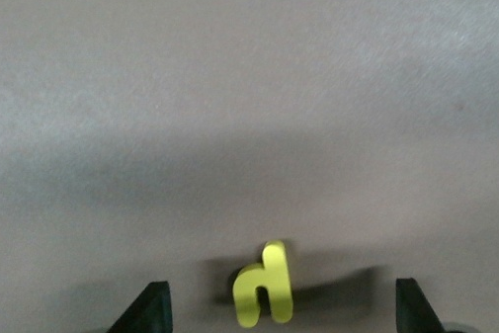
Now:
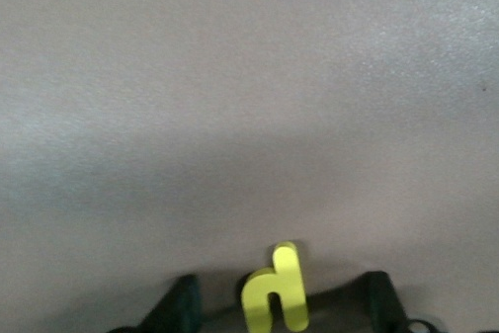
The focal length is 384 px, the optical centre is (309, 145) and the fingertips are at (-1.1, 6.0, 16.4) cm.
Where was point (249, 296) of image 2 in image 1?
[239, 289]
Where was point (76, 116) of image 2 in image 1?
[89, 118]
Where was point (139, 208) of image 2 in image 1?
[143, 205]
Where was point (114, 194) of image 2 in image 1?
[120, 191]
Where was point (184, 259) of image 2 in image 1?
[180, 253]
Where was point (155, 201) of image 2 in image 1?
[157, 199]
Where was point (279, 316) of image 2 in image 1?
[266, 308]
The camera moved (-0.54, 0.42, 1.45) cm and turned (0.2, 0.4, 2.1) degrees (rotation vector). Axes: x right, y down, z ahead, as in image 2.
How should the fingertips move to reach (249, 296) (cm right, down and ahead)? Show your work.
Match in image 1: (239, 289)
Lens distortion: small
With the camera's turn undone = (239, 289) rotated by (-0.2, -0.4, -2.1) degrees = (241, 293)
Shift in x = 241 - 249 = -8 px, too small to triangulate
Depth ≈ 14.2 cm
Right of the camera = (x - centre x) · depth / focal length = (249 - 309) · 14.2 / 384 = -2.2 cm
Down from the camera = (y - centre y) · depth / focal length = (296 - 145) · 14.2 / 384 = 5.6 cm
Offset = (right, down, depth) - fingertips = (-2.2, 5.6, 14.2) - (-1.1, 6.0, 16.4) = (-1.1, -0.4, -2.2) cm
Would the fingertips close on that exact spot? yes
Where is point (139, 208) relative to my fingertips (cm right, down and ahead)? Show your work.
Match in image 1: (143, 205)
Lens distortion: small
With the camera's turn undone = (143, 205) rotated by (-0.2, -0.4, -2.1) degrees = (142, 213)
Shift in y = 213 - 208 = 5 px, too small to triangulate
Depth ≈ 14.8 cm
Right of the camera = (x - centre x) · depth / focal length = (139 - 309) · 14.8 / 384 = -6.6 cm
Down from the camera = (y - centre y) · depth / focal length = (208 - 145) · 14.8 / 384 = 2.4 cm
Offset = (right, down, depth) - fingertips = (-6.6, 2.4, 14.8) - (-1.1, 6.0, 16.4) = (-5.5, -3.6, -1.6) cm
Would the fingertips close on that exact spot? no
